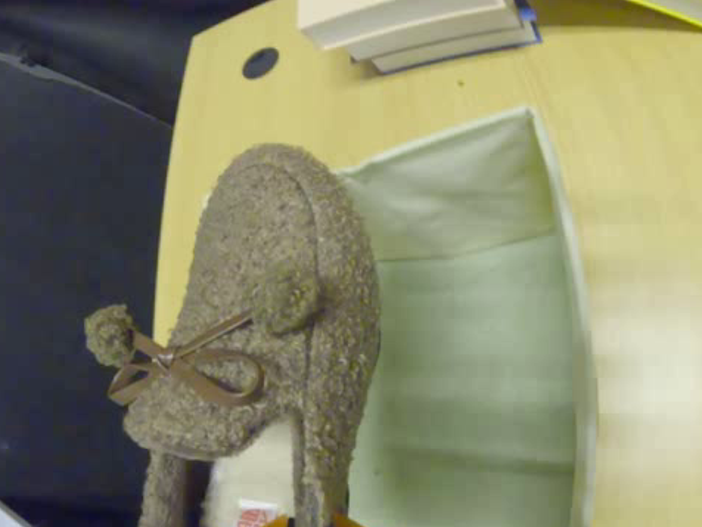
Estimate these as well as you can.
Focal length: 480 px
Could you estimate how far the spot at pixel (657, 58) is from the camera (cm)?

About 33.9 centimetres

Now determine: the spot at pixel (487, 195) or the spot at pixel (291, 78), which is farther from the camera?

The spot at pixel (291, 78)

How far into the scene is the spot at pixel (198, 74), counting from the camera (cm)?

About 64.2 centimetres

